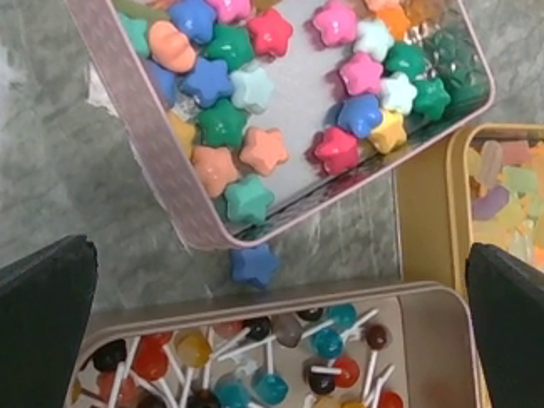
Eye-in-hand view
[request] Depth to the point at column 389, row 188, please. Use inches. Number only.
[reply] 14.1
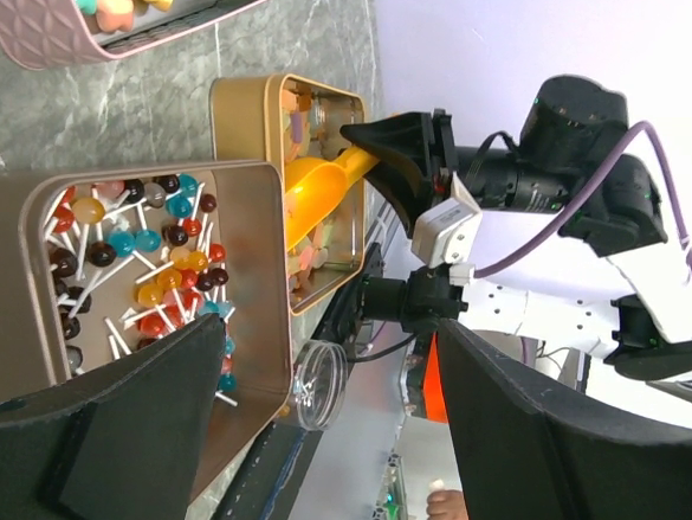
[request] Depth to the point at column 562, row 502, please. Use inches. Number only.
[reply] 2.4
